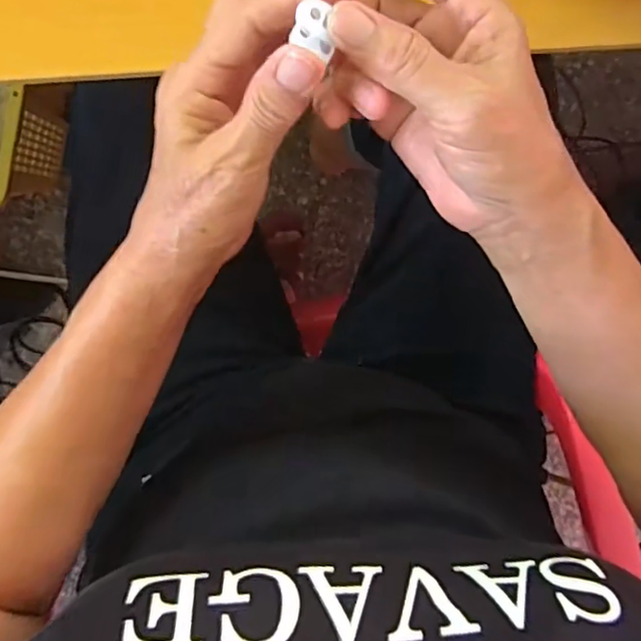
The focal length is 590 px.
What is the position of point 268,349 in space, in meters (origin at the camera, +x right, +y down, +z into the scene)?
(-0.044, 0.019, 0.511)

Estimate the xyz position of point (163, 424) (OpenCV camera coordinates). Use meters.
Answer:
(-0.118, 0.073, 0.467)

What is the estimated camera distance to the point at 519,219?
0.241 m

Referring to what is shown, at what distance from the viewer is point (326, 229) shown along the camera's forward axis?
34.76 inches

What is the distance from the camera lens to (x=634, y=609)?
0.731 feet

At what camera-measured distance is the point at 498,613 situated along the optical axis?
8.76 inches

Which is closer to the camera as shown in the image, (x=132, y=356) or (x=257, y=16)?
(x=257, y=16)

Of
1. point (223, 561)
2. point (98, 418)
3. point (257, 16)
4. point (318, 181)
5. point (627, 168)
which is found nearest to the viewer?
point (257, 16)

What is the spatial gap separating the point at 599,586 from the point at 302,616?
106mm

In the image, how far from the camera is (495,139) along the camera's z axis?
0.703 ft

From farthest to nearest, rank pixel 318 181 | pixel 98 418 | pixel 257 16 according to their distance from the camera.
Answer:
1. pixel 318 181
2. pixel 98 418
3. pixel 257 16

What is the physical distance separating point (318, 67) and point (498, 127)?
0.235ft

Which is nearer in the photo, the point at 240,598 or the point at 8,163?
the point at 240,598

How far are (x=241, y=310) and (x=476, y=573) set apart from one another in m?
0.314

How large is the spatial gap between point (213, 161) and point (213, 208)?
2.0cm

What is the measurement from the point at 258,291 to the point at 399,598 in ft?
1.039

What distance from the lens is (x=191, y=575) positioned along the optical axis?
0.232 meters

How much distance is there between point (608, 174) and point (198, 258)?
0.501 metres

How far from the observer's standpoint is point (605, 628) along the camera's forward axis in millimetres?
217

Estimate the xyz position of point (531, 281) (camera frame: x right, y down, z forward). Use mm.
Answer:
(99, -20, 276)

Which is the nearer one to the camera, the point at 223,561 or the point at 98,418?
the point at 223,561

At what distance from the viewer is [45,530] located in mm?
313

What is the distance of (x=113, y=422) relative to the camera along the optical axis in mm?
310
